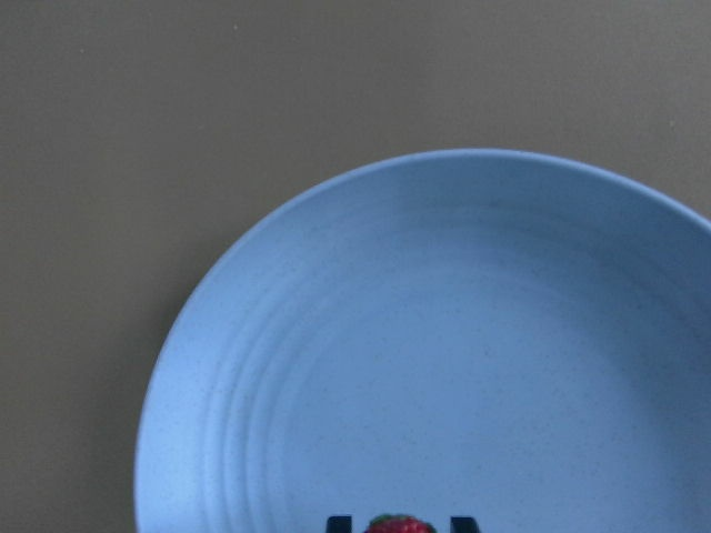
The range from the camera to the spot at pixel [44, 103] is 9 inches.
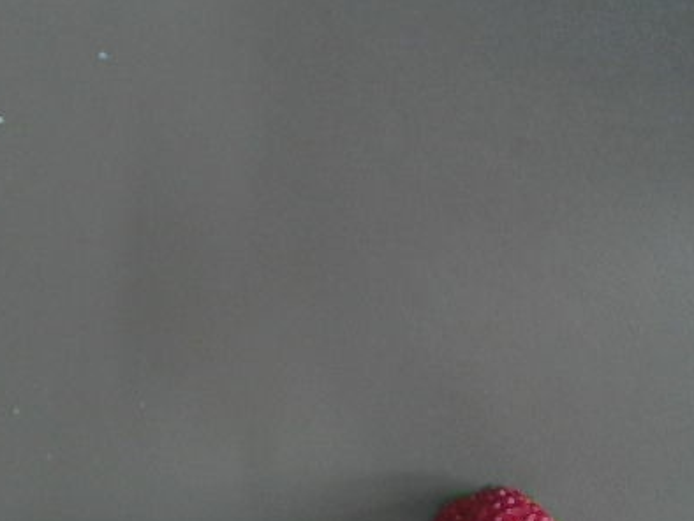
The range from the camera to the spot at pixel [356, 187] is 8 inches.
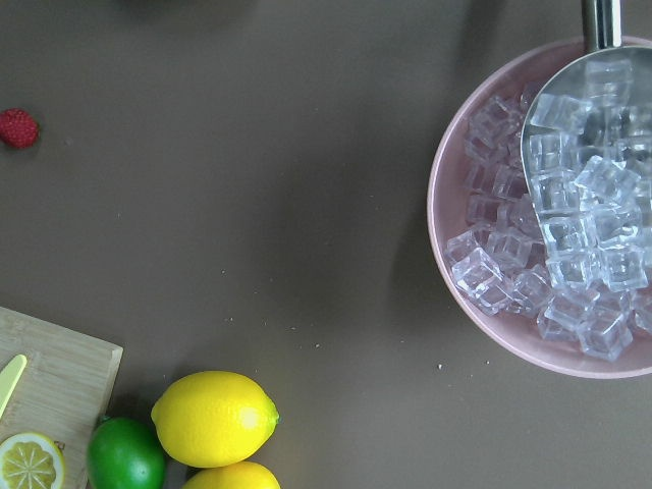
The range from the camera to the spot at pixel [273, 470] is 15 inches.
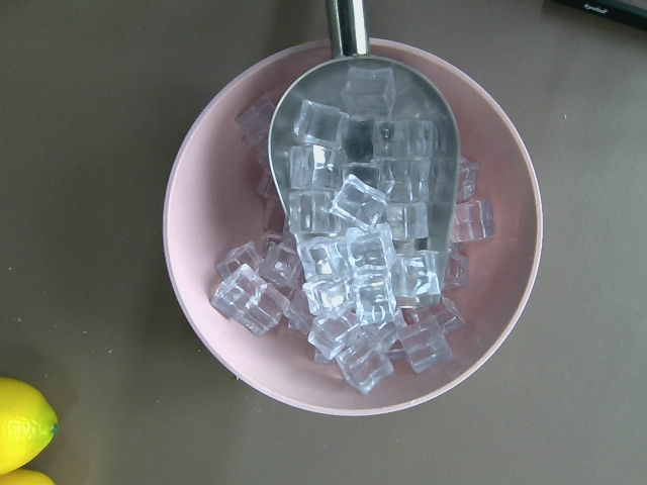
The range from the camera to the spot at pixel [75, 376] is 14 inches.
